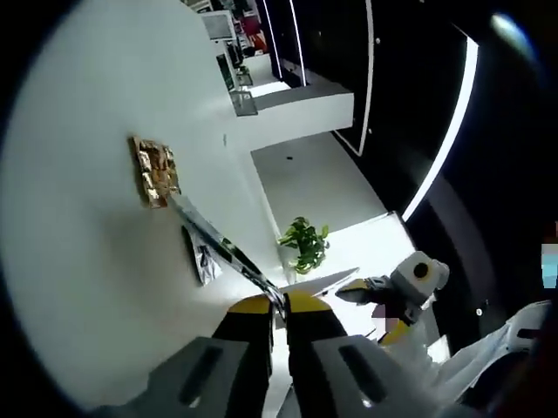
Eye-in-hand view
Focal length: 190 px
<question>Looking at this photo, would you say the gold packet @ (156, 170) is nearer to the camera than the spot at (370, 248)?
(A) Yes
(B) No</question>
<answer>A</answer>
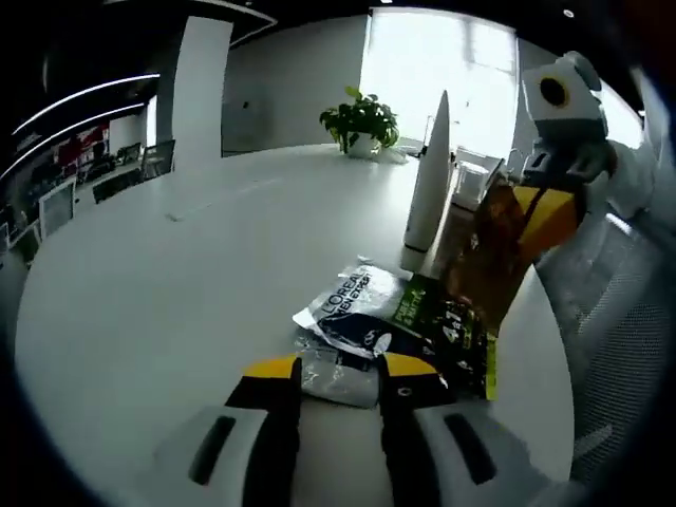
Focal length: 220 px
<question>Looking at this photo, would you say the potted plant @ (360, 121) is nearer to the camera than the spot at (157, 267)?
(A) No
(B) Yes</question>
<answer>A</answer>
